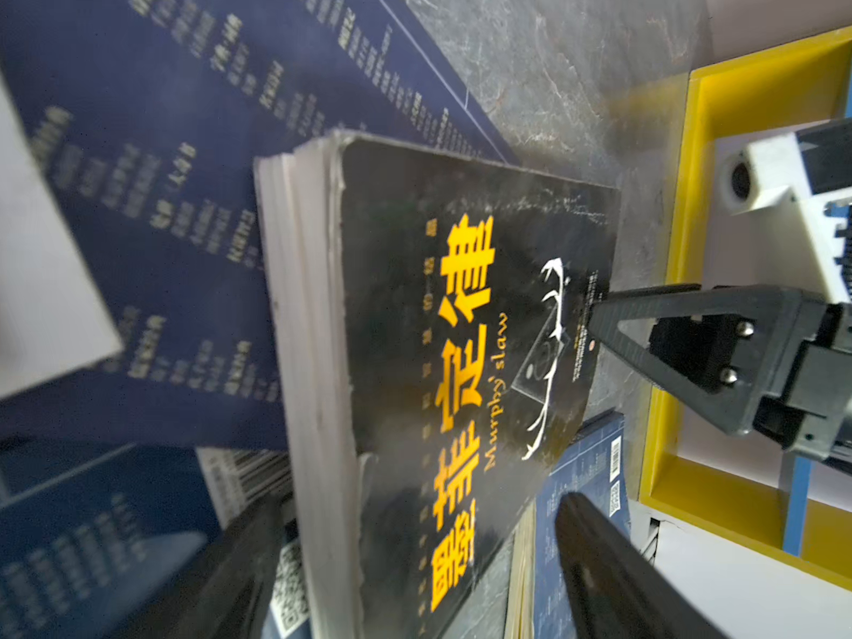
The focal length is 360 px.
1. What distance along the pointing axis separates the jaws from the black book at pixel <441, 260>? In meters, please. Roughly is fine.
0.03 m
2. Q: lateral offset of the black book at pixel <441, 260> from the end effector's fingertips. In meters, please. Roughly is fine.
right by 0.01 m
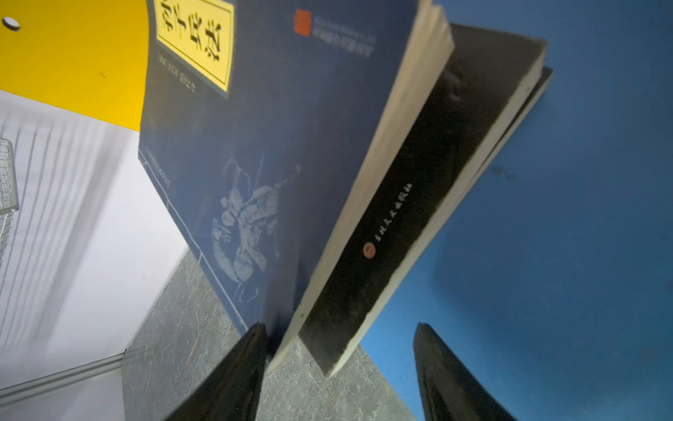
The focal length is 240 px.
3. What distance along the pointing axis separates the jaws from the black book at pixel <494, 79>? In meters, please. Roughly is fine.
0.02 m
4. Q: lateral offset of the yellow label at pixel <195, 24> from the end effector's fingertips. In meters, please. Roughly is fine.
left by 0.08 m
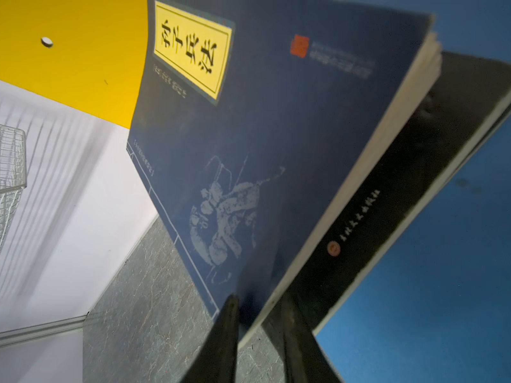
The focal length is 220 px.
5. What distance along the pointing axis separates the jaws from the yellow label at pixel <193, 40>? In meters, please. Roughly is fine.
0.09 m
6. Q: lateral offset of the yellow label at pixel <193, 40> from the end effector's fingertips. In meters, please. Roughly is fine.
left by 0.04 m
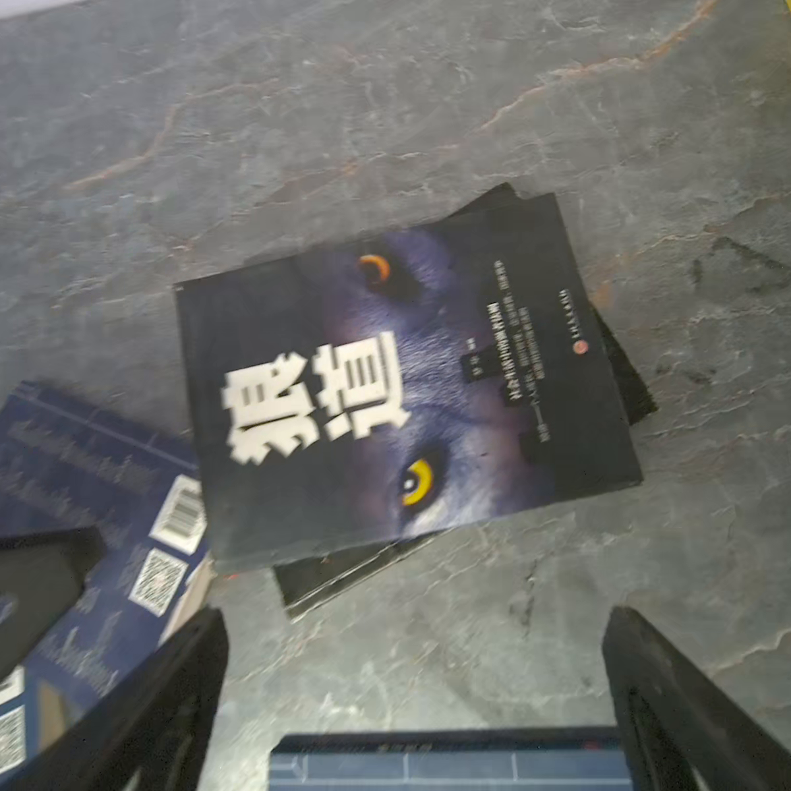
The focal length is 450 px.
7. What distance along the pointing axis separates the jaws from the labelled navy book at pixel <405, 402>? In meters, please. Roughly is fine.
0.14 m
